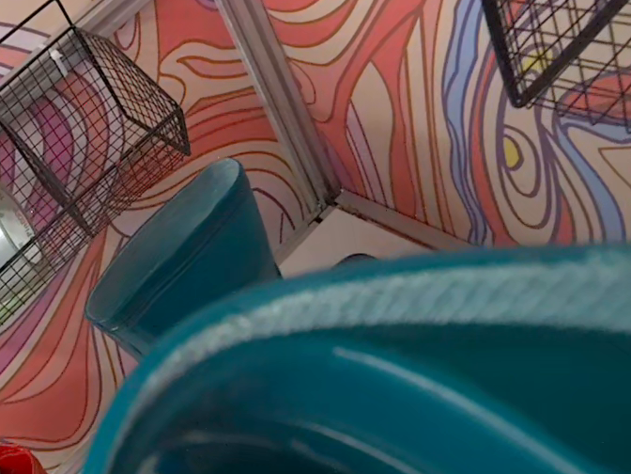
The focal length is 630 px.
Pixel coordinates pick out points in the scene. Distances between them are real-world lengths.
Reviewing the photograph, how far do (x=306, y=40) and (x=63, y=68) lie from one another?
0.286 m

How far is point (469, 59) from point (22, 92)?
40.9cm

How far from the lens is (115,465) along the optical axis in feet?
0.275

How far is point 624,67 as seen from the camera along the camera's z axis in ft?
1.757

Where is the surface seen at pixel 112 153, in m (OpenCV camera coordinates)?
(-0.220, -0.084, 0.672)

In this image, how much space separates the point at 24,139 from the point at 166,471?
0.561m

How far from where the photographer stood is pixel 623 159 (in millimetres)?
593

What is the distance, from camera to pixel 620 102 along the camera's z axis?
0.559 meters

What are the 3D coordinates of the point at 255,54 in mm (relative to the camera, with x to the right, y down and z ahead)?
(-69, -201, 752)

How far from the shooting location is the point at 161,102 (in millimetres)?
536

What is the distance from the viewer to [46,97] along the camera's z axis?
58.3cm

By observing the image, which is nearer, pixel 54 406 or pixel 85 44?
pixel 85 44

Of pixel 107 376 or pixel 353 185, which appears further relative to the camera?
pixel 353 185

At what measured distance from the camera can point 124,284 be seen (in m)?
0.479

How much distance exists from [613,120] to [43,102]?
1.561ft

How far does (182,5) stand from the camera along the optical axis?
0.692 meters

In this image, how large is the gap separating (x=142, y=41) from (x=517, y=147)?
0.374 metres

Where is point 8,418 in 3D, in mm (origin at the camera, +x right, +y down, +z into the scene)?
(-362, 210, 719)

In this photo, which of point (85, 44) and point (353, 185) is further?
point (353, 185)

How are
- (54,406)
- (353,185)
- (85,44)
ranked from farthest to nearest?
(353,185) > (54,406) > (85,44)

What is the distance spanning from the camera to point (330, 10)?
683 mm

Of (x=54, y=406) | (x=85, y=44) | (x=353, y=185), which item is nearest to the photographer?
(x=85, y=44)

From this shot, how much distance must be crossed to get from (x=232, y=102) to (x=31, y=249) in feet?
1.208
